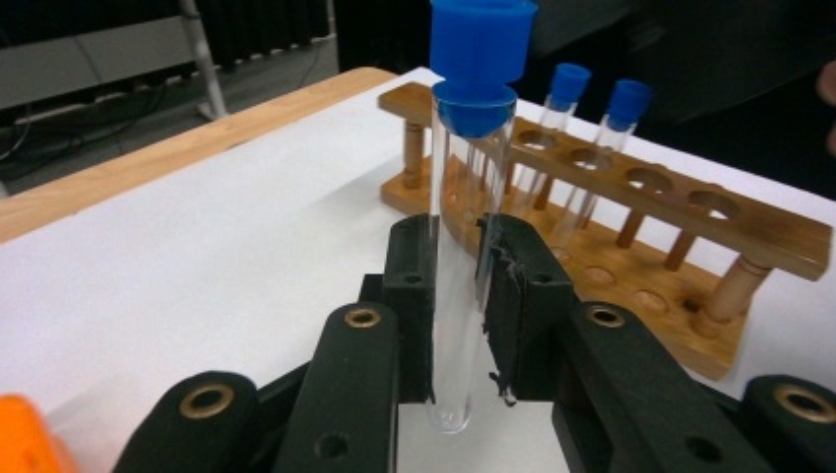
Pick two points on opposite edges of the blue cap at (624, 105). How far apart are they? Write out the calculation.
Actual span ≈ 1.6 cm
Edges: (609, 100), (643, 111)
Span in the image = √((643 - 609)² + (111 - 100)²) = 36 px
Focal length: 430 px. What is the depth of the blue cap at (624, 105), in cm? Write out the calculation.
Distance = focal length · actual span / span in the image = 430 · 1.6 / 36 = 19.1 cm
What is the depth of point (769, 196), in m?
0.352
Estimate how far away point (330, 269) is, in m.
0.277
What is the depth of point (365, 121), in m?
0.431
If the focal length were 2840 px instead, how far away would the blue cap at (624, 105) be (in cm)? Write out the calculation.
Distance = focal length · actual span / span in the image = 2840 · 1.6 / 36 = 126.2 cm
